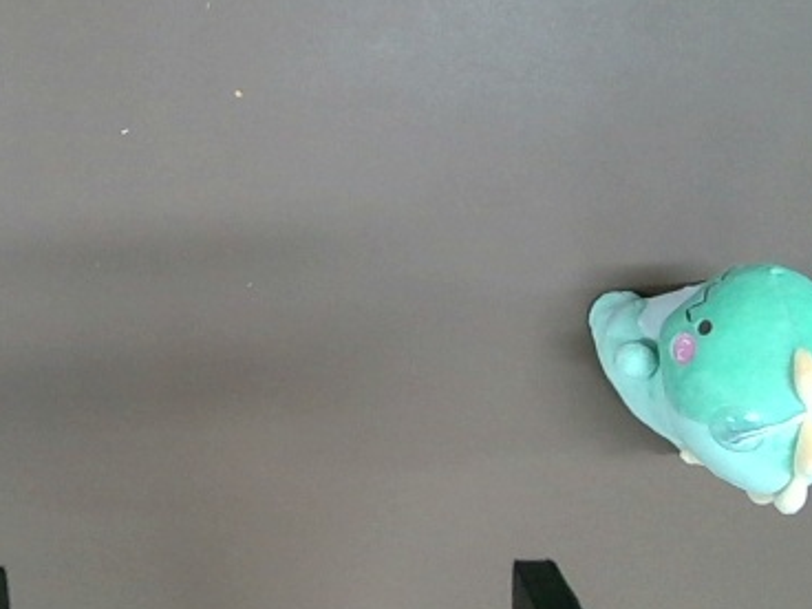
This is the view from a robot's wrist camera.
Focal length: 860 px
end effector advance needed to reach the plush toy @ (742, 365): 11 inches
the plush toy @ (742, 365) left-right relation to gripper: right
